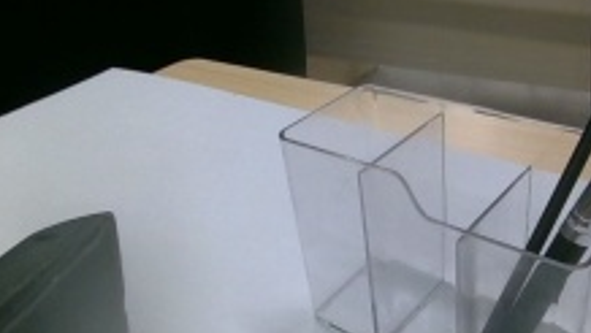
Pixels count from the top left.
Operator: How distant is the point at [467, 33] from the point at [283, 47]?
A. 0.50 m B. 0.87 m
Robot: A
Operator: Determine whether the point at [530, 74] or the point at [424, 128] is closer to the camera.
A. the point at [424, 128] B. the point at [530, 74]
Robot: A
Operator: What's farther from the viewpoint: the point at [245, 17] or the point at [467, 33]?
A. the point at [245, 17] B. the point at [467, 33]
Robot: B
